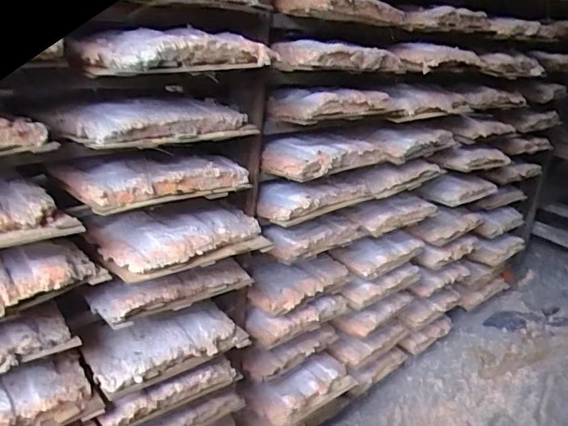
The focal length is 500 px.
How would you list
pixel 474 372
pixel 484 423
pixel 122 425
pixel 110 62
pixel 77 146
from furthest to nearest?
pixel 474 372 → pixel 484 423 → pixel 122 425 → pixel 77 146 → pixel 110 62

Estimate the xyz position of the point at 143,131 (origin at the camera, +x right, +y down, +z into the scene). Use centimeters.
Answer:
(-15.6, -9.0, 55.8)

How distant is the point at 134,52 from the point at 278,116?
0.270 m

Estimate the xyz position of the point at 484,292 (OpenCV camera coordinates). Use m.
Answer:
(0.591, 0.234, 1.481)

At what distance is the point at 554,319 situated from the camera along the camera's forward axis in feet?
5.070

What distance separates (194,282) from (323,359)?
45.3 centimetres

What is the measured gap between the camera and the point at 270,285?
2.921 ft

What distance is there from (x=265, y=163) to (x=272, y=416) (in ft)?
1.565

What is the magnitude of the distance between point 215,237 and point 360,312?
483mm

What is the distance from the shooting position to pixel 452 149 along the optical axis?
1036 millimetres

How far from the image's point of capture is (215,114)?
61.0cm

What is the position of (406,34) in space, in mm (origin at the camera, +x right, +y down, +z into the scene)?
(200, -293, 823)

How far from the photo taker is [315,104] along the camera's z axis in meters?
0.717

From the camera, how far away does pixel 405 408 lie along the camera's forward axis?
3.869 feet

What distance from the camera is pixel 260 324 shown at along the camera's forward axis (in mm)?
875

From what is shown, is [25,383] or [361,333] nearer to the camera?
[25,383]

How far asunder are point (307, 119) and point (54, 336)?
427mm

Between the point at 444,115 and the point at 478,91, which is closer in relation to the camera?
the point at 444,115

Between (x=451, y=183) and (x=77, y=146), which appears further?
(x=451, y=183)

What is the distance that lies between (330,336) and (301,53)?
0.570 metres

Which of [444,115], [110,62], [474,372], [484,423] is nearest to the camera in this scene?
[110,62]

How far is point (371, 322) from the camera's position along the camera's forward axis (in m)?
1.045

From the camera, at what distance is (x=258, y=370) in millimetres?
908
